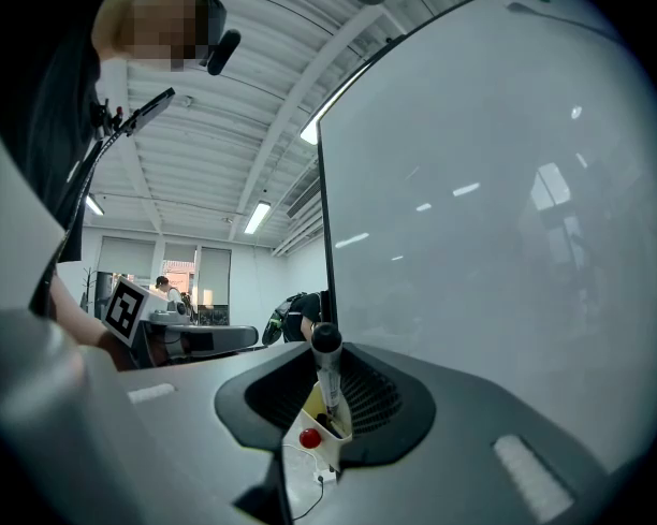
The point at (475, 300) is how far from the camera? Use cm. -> 14.2
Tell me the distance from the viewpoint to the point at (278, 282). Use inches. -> 172.5
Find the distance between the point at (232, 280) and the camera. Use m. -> 3.779
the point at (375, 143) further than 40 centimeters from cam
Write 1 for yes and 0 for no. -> 0
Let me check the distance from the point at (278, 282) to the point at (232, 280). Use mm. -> 1232
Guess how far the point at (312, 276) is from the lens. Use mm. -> 3572
